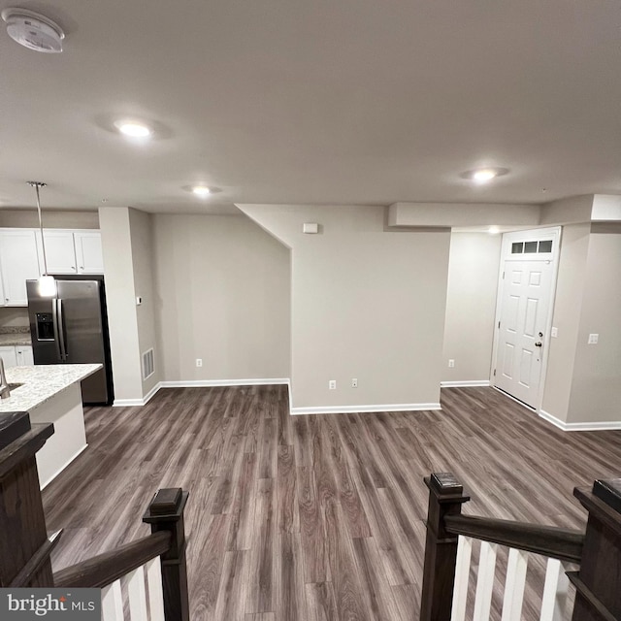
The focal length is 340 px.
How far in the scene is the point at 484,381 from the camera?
17.9ft

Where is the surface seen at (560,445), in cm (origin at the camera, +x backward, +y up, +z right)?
(-366, -148, 273)

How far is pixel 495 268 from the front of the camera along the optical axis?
17.0 ft

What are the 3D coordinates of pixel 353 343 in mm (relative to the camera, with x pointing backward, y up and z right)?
(-4328, -419, 556)

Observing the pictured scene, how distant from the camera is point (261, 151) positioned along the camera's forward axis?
206 centimetres

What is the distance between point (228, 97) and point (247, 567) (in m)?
2.62

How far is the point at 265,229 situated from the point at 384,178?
1.81 metres

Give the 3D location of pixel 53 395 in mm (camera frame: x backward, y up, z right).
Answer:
(-2678, -677, -2046)

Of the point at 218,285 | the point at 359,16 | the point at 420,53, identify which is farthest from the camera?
the point at 218,285

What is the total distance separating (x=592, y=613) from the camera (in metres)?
0.73

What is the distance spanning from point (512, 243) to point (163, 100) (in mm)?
5012

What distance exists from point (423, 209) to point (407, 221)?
0.23 m

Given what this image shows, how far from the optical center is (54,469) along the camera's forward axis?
3068 mm

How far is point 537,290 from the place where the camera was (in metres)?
4.46

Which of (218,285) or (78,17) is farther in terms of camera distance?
(218,285)

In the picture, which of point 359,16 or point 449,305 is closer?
point 359,16

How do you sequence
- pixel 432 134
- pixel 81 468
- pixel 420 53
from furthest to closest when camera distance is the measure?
pixel 81 468, pixel 432 134, pixel 420 53

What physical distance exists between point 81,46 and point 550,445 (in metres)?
4.82

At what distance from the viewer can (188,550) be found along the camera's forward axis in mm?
2234

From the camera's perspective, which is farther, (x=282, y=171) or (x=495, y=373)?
(x=495, y=373)

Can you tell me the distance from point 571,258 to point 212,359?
5020mm

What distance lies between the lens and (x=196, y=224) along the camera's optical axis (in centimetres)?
500

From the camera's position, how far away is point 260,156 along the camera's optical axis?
2156mm
